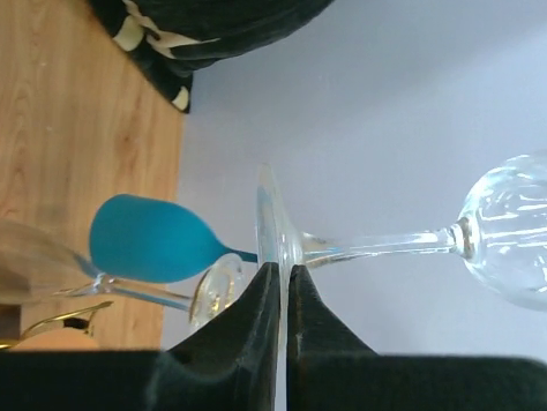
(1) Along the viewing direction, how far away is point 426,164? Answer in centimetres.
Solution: 66.6
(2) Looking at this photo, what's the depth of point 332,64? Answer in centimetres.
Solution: 69.7
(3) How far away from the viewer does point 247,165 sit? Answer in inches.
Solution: 29.3
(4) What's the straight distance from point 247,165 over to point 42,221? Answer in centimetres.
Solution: 33.1
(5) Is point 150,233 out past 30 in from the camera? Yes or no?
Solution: No
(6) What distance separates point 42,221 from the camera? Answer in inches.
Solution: 19.7
